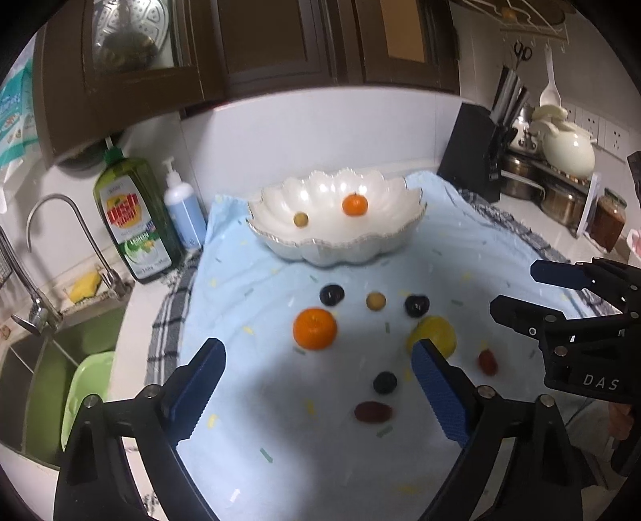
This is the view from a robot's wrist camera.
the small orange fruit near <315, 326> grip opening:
4 cm
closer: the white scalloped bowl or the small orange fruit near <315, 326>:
The small orange fruit
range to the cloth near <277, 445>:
17 cm
